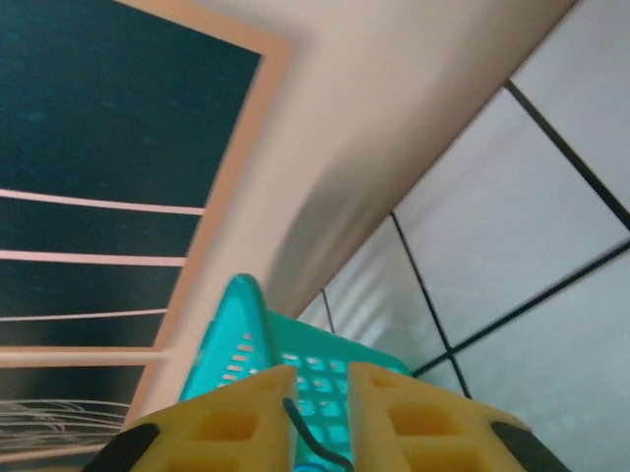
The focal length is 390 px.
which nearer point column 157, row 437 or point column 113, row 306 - point column 157, row 437
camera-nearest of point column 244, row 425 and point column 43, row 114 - point column 244, row 425
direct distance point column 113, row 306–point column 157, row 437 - 28.3 centimeters
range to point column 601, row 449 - 13.7 centimeters
